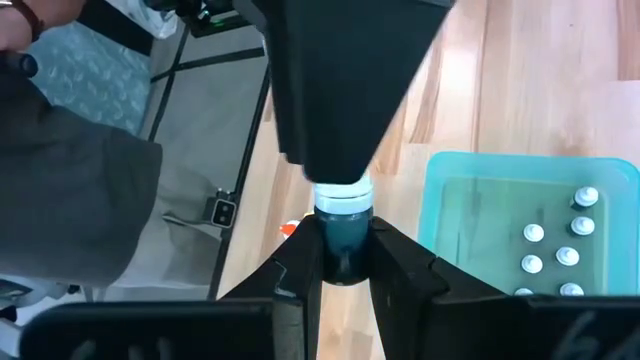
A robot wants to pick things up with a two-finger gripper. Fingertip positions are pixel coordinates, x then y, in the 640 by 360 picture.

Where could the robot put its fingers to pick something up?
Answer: [[549, 241], [577, 275]]

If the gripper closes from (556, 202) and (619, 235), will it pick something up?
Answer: No

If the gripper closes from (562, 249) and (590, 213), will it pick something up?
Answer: No

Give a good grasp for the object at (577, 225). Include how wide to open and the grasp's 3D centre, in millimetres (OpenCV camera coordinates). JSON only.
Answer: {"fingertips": [[561, 215], [594, 243]], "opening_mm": 38, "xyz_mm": [270, 54, 335]}

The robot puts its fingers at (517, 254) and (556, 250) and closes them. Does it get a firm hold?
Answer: No

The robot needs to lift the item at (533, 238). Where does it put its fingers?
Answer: [[524, 219], [543, 252]]

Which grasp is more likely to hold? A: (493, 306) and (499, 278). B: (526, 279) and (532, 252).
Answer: B

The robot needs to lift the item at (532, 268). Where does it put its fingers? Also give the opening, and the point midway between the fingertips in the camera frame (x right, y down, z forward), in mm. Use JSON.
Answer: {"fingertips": [[510, 262], [550, 270]], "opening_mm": 37, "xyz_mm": [230, 96, 349]}

